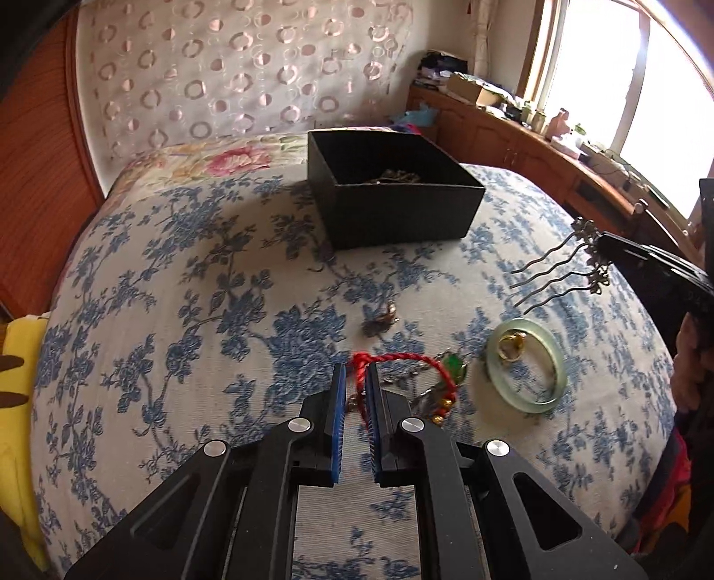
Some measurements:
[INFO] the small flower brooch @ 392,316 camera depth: 168 mm
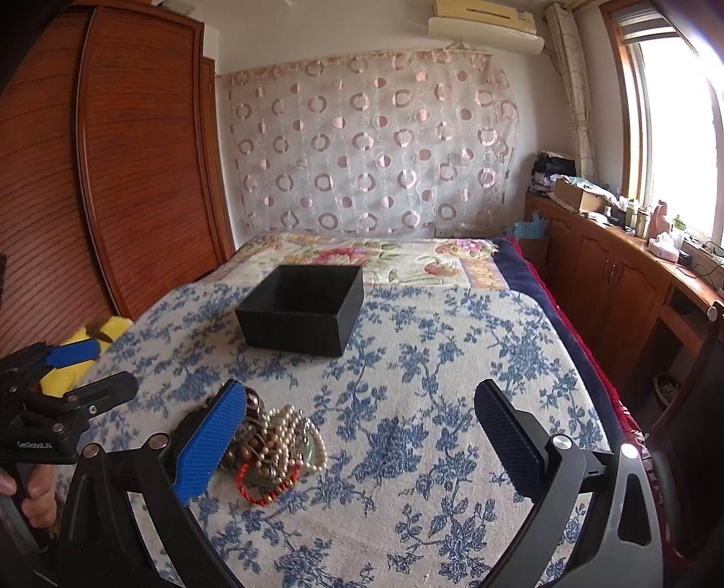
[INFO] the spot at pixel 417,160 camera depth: 1847 mm
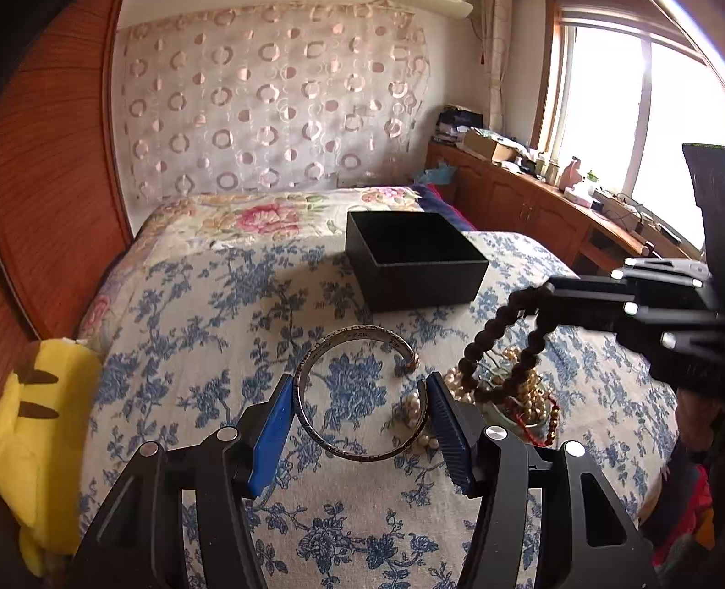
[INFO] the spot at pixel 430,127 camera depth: 1990 mm
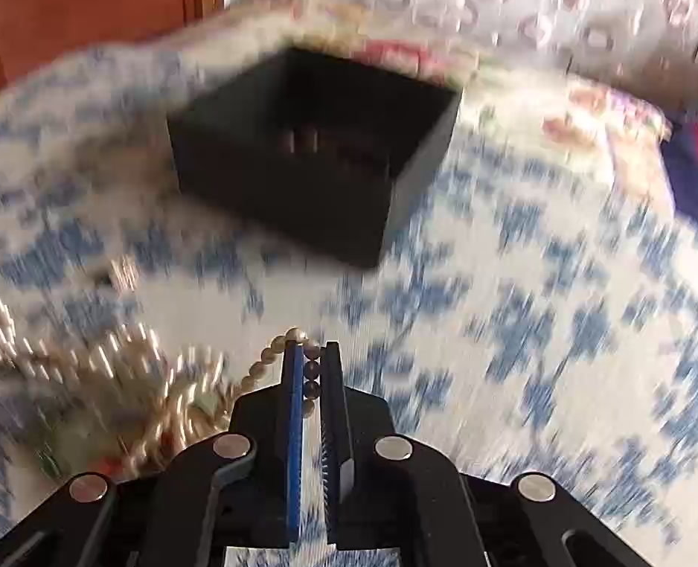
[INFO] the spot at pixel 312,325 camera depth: 209 mm
